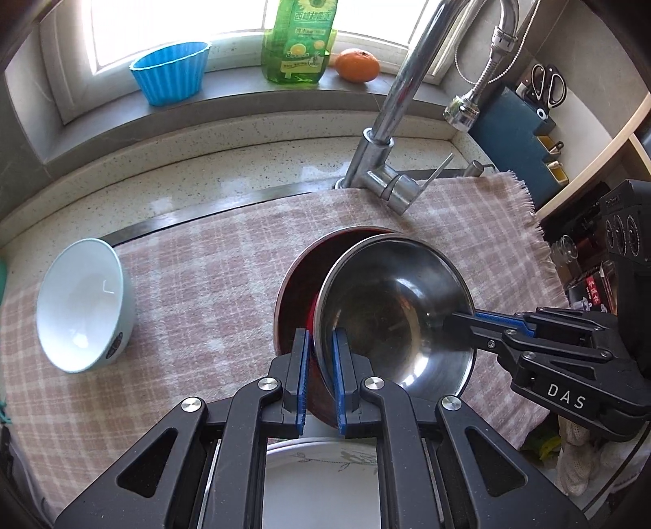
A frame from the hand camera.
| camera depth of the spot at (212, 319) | 198 millimeters. |
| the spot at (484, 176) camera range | 371 millimeters. |
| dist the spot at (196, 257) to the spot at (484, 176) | 479 millimeters. |
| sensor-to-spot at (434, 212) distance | 311 millimeters. |
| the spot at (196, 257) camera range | 218 millimeters. |
